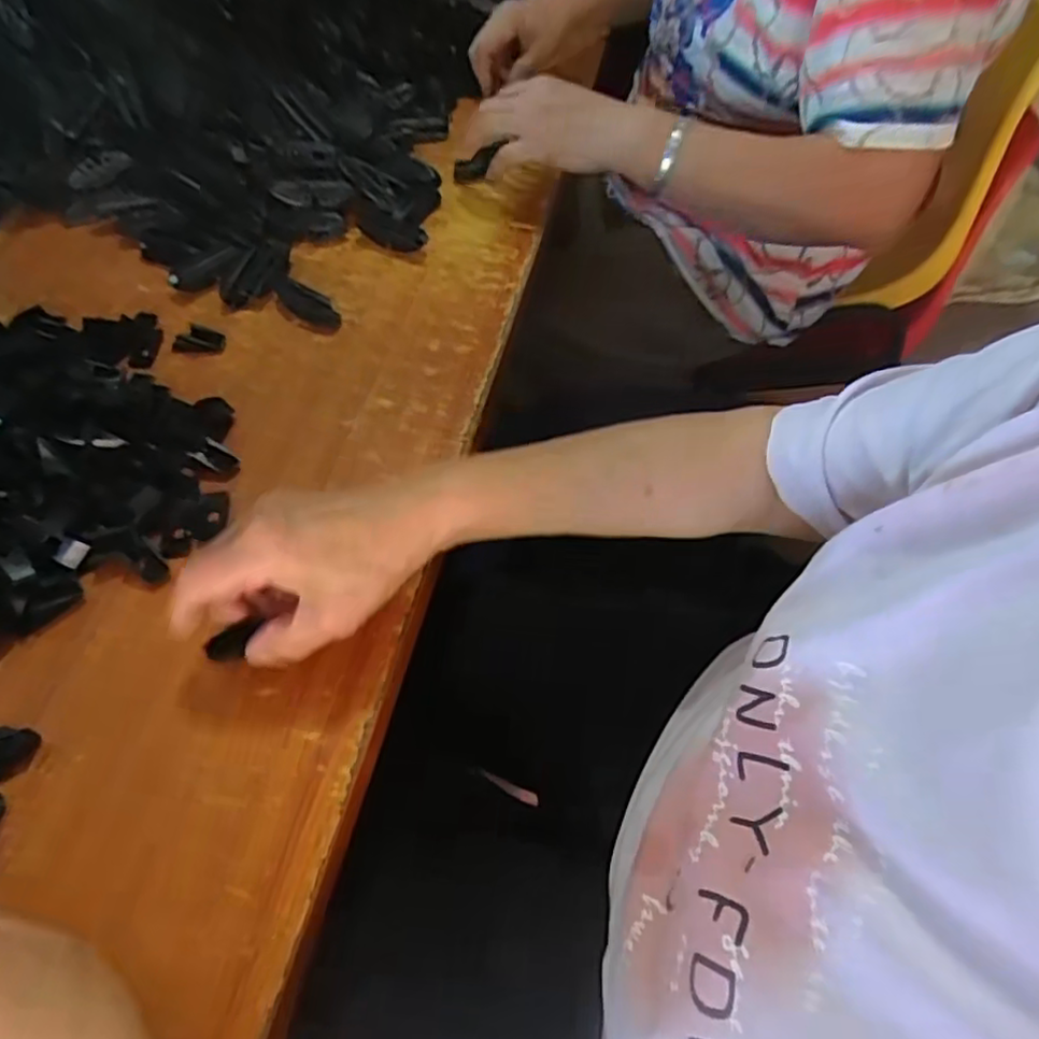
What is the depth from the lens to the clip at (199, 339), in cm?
55.6
